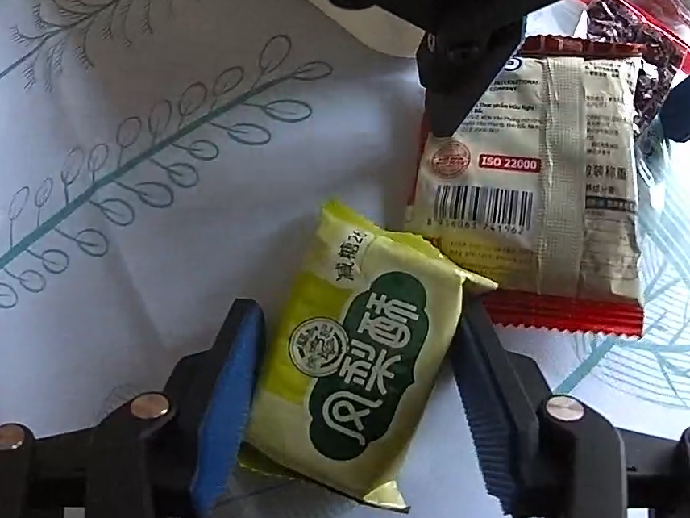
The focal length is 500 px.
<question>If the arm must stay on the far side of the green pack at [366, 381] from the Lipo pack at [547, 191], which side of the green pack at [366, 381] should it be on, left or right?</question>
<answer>left</answer>
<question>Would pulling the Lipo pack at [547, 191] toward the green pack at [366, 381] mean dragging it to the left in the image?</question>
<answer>yes</answer>
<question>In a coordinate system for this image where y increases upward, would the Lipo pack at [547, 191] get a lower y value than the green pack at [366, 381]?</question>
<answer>no</answer>
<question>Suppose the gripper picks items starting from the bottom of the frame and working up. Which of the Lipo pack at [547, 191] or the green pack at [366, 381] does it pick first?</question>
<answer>the green pack</answer>
